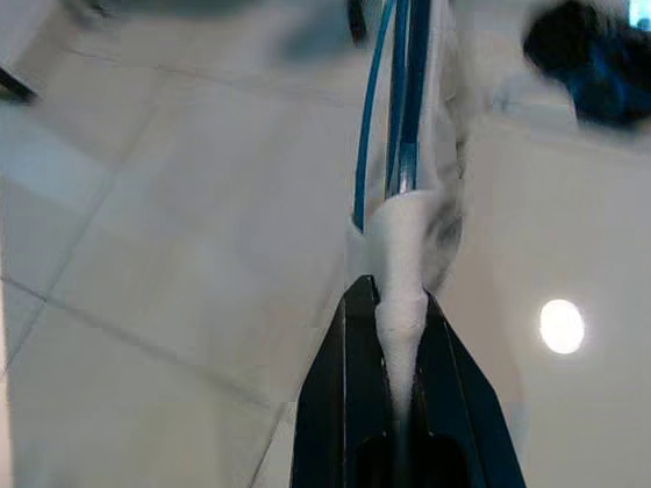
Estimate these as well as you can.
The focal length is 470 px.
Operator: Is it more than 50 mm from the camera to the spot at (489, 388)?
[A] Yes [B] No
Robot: [A]
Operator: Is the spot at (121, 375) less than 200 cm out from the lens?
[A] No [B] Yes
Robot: [B]
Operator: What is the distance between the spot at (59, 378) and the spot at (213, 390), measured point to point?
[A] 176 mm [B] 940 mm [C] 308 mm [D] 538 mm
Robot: [C]
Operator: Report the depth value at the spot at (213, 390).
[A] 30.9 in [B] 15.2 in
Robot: [A]
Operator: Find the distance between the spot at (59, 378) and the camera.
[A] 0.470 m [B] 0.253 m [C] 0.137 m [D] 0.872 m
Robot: [D]
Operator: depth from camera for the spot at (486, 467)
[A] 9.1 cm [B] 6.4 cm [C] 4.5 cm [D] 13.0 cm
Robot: [B]
